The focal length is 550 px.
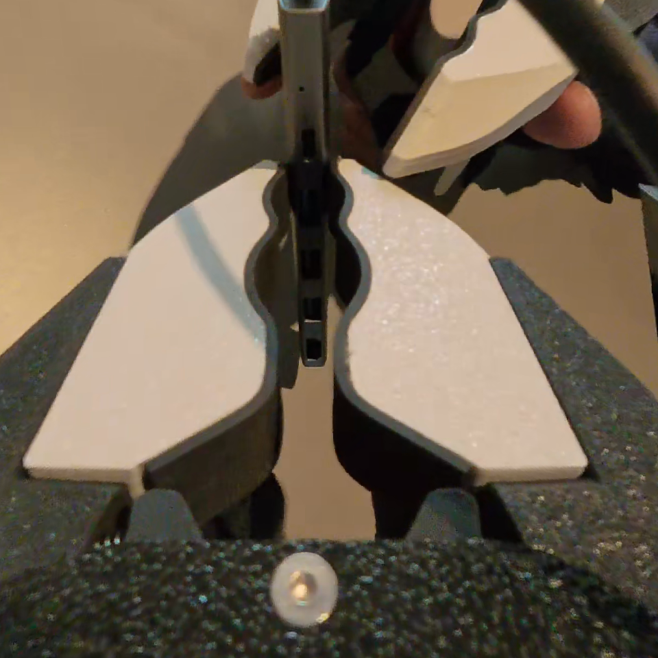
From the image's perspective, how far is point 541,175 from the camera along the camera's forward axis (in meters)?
0.330

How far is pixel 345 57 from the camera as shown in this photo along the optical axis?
0.161 metres

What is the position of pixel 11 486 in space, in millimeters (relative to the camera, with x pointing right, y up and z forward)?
(-35, -16, 64)

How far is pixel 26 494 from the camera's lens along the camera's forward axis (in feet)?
0.210

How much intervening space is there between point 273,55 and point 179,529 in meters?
0.092

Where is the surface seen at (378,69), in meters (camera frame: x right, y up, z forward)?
(0.017, 0.089, 0.174)

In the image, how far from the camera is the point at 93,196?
179 mm

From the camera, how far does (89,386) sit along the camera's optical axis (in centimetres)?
7.4

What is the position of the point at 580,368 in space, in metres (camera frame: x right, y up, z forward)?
(0.034, -0.004, 0.078)

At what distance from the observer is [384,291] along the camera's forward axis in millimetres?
88

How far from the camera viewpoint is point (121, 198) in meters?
0.184

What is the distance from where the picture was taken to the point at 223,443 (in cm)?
7.1

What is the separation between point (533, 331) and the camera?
0.272ft
